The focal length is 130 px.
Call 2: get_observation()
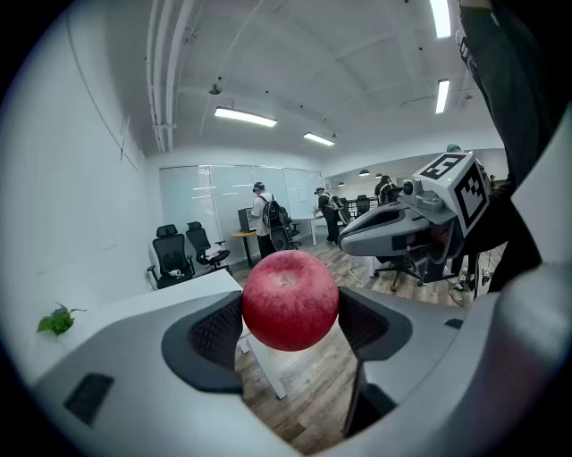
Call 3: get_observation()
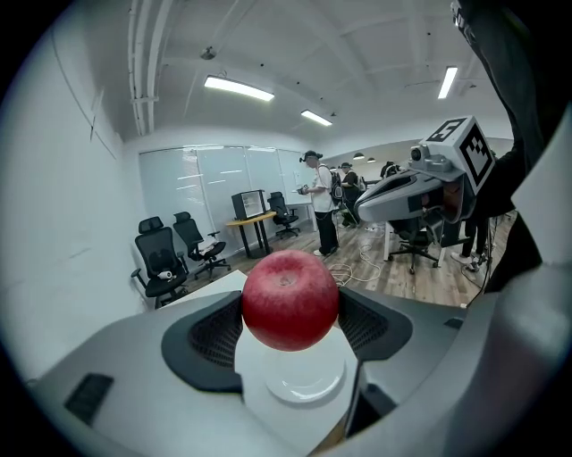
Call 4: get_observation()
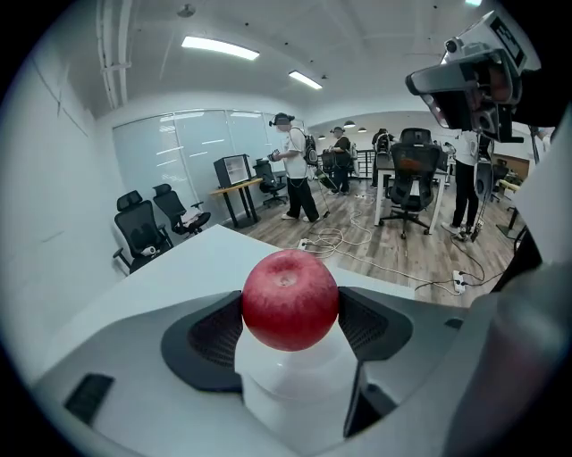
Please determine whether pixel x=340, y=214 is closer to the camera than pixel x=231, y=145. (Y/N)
Y
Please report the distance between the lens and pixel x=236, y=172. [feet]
Estimated at 6.7 ft.
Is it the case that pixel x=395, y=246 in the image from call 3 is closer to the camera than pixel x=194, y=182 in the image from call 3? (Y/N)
Y
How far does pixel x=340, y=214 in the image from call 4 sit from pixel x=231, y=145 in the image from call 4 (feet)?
About 8.4 ft, straight-line.
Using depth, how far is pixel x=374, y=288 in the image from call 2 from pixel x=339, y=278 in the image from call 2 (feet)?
approx 1.7 ft
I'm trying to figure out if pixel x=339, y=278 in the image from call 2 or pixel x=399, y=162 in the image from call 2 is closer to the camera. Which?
I'd say pixel x=339, y=278 in the image from call 2.
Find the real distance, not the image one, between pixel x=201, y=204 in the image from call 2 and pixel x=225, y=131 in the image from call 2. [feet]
roughly 6.2 ft
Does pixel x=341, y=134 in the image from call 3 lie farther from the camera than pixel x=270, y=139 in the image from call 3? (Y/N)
Y
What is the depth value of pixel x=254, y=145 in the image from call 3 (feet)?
Depth: 9.7 ft.
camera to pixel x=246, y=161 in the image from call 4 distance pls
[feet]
Somewhere near 7.0 ft.
